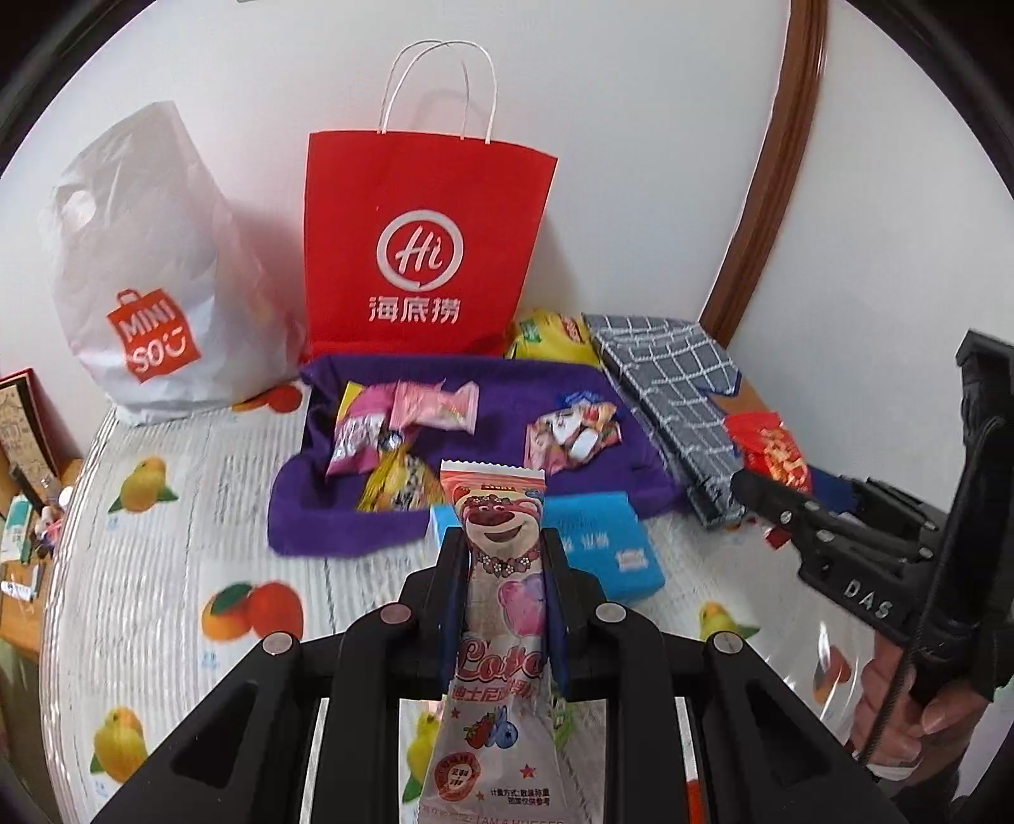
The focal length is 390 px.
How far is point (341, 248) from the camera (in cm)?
31.1
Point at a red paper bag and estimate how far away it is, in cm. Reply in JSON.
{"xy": [420, 230], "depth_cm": 32.1}
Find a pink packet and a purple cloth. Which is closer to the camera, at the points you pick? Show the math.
Pink packet: at (420, 404), depth ≈ 29.9 cm
Purple cloth: at (311, 510), depth ≈ 25.0 cm
Compare the depths: 25.0 < 29.9
Answer: purple cloth
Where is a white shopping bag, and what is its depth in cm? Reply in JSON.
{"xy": [184, 338], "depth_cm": 25.9}
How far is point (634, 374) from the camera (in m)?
0.436
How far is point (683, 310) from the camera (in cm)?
65.5
